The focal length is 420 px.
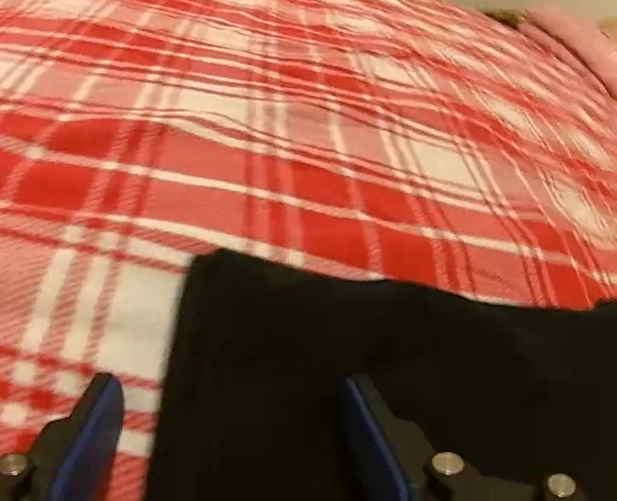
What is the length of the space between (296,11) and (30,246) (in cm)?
49.1

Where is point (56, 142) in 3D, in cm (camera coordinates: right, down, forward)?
(-11.9, -5.5, 17.1)

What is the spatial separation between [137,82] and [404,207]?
184mm

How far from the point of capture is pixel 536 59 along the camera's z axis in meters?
0.93

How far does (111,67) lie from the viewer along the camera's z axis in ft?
0.81

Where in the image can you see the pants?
(312, 422)

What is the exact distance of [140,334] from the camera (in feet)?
0.41

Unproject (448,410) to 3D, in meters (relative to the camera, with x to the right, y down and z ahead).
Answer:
(0.049, 0.052, 0.129)

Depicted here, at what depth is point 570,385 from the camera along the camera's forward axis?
0.15 metres

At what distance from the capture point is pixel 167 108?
0.23 m

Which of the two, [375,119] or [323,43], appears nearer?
[375,119]

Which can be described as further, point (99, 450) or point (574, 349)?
point (574, 349)

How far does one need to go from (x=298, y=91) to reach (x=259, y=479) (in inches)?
10.69

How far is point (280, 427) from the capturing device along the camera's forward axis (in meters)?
0.11

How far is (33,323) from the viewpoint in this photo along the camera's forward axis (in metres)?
0.11

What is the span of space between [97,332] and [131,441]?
0.04 metres

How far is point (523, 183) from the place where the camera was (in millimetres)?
315

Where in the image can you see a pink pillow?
(596, 54)
